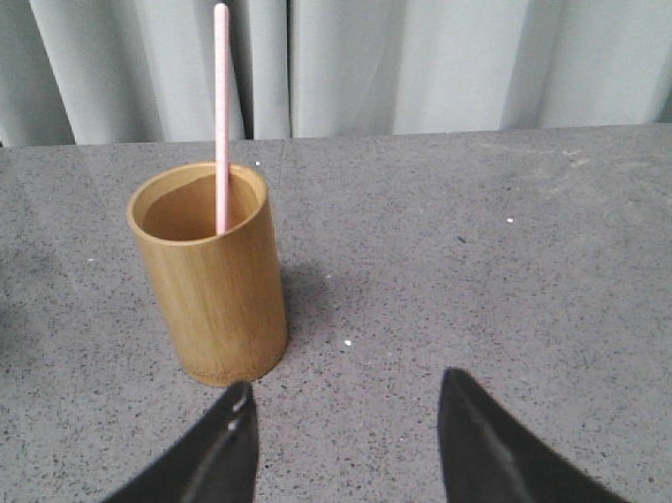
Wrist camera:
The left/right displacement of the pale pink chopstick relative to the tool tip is 7.9 cm left.
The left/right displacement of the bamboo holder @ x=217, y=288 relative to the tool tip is 7.5 cm left.
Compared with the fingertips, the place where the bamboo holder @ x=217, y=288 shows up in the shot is higher.
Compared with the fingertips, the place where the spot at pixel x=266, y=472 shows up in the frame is lower.
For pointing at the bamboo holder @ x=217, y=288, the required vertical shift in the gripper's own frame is down.
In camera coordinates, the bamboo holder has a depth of 31.9 cm.
